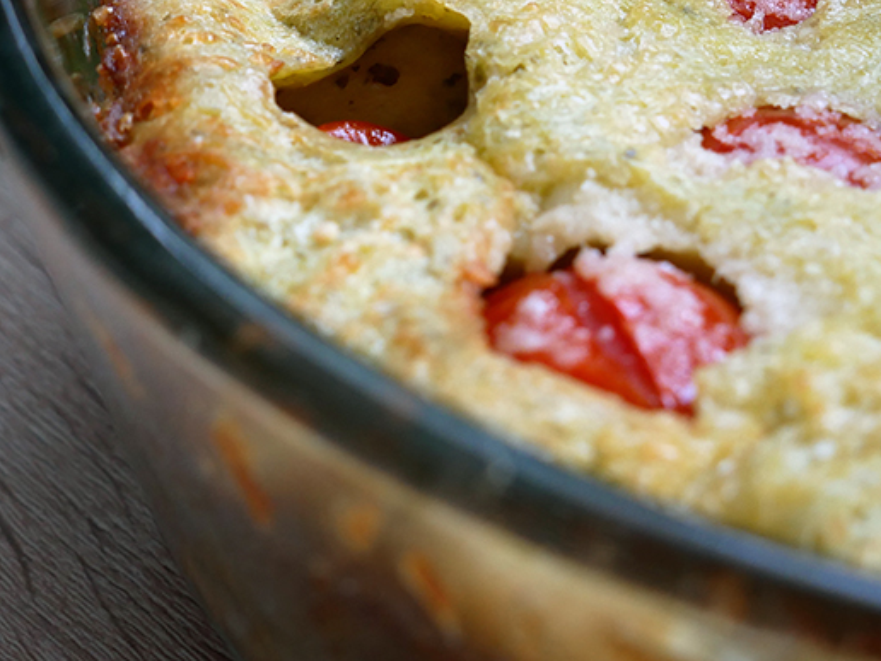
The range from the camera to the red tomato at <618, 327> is 25cm.
